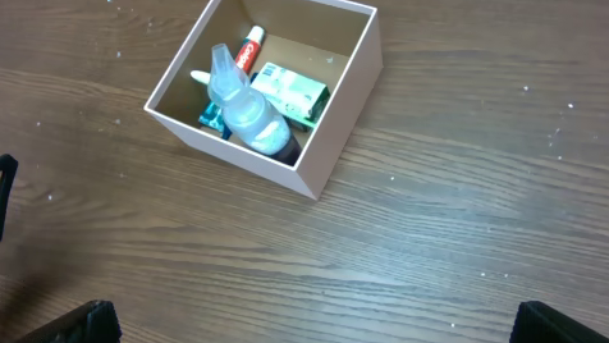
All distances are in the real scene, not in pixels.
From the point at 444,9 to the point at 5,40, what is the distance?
689mm

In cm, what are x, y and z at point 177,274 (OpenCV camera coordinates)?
(-14.5, 11.8, 47.4)

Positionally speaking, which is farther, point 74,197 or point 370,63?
point 74,197

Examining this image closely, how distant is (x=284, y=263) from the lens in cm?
45.0

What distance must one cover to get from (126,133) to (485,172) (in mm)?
452

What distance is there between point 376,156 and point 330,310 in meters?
0.174

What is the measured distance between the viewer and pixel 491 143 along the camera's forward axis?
44.3 centimetres

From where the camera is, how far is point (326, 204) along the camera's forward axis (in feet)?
1.518

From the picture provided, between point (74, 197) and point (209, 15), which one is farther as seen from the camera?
point (74, 197)

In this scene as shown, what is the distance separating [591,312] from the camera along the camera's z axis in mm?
369

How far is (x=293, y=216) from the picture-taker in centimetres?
46.6

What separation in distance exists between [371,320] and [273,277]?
0.113 m

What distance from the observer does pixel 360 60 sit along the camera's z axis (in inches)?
16.61

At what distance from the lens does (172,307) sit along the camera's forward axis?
1.518 feet

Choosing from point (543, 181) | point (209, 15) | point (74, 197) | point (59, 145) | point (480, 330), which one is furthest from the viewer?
point (59, 145)

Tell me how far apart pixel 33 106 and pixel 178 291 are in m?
0.379

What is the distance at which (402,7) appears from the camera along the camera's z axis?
0.529 meters

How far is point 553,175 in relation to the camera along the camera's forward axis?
1.369ft

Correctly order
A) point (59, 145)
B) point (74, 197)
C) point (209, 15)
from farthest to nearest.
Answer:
point (59, 145), point (74, 197), point (209, 15)

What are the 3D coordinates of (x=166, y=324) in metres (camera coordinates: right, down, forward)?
(-0.151, 0.169, 0.457)

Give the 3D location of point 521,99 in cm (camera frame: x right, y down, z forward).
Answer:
(23.9, -8.0, 45.2)

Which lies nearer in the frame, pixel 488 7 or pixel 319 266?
pixel 319 266

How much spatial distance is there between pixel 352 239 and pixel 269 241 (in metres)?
0.093
